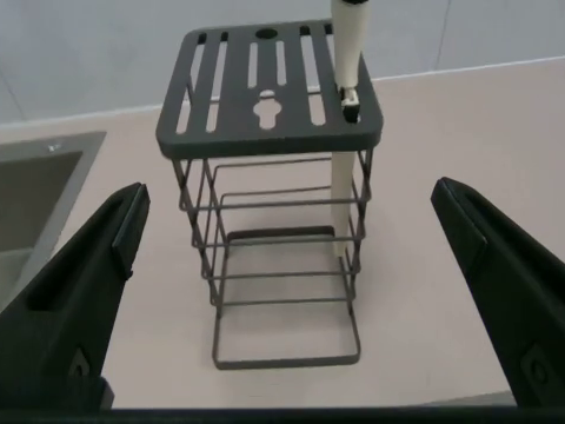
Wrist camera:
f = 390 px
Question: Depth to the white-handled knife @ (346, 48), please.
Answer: Approximately 18.8 centimetres.

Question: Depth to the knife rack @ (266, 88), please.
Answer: Approximately 20.9 centimetres.

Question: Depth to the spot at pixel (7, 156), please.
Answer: Approximately 57.1 centimetres.

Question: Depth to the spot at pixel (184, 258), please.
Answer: Approximately 39.0 centimetres.

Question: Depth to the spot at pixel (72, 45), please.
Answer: Approximately 59.8 centimetres.

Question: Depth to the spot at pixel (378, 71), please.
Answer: Approximately 70.9 centimetres.

